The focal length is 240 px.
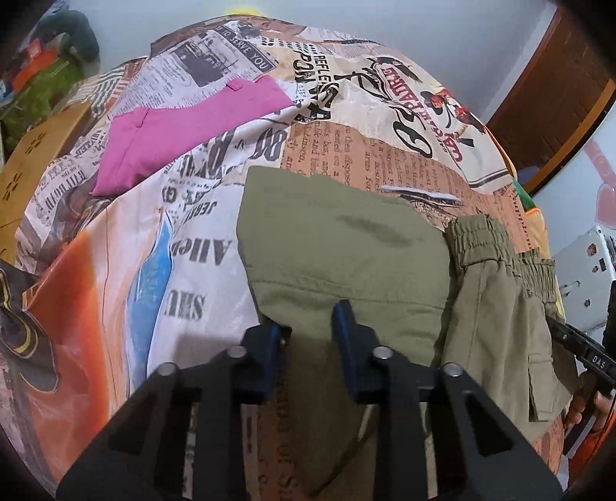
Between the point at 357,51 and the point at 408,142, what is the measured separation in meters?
0.35

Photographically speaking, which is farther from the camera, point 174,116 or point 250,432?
point 174,116

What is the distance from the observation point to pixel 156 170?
0.20 m

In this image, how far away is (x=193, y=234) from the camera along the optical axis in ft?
0.45

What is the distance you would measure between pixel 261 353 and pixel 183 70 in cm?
48.2

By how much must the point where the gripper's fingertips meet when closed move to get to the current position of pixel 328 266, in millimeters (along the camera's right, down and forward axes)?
(11, -25, 1)

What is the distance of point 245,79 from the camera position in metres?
0.27

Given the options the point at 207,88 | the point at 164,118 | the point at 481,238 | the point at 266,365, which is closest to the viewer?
the point at 266,365

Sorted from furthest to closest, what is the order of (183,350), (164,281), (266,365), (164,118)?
1. (164,118)
2. (164,281)
3. (183,350)
4. (266,365)

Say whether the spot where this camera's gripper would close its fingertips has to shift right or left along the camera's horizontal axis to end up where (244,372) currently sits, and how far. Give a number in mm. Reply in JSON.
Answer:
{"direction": "left", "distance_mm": 23}

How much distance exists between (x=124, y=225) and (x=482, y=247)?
0.28 meters

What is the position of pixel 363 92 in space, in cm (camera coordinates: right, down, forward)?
(6.8, -20.0, 25.1)

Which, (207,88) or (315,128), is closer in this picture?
(315,128)

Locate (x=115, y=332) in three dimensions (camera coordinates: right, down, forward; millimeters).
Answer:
(-143, 62, 122)

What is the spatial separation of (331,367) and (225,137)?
0.20 m

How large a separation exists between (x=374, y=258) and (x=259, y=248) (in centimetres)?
6.8

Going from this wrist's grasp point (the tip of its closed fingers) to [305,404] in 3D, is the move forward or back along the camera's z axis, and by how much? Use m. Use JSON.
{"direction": "back", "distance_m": 0.034}

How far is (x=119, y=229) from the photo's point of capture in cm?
14.9

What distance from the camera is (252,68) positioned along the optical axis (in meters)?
0.33

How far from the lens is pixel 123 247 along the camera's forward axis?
0.15 m

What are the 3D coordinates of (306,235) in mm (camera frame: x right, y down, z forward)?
(-2, -8, 138)

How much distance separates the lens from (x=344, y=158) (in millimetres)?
214

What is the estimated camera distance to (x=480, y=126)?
335 mm

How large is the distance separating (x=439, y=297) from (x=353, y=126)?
19.5 cm

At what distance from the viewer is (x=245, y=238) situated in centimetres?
13.7

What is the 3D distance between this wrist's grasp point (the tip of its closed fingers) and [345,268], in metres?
0.03
